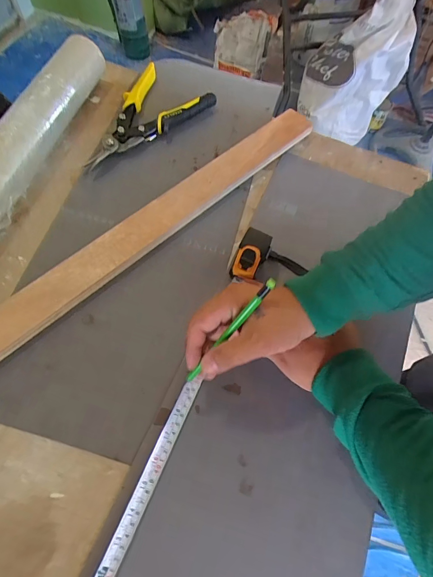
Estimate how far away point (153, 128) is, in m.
0.538
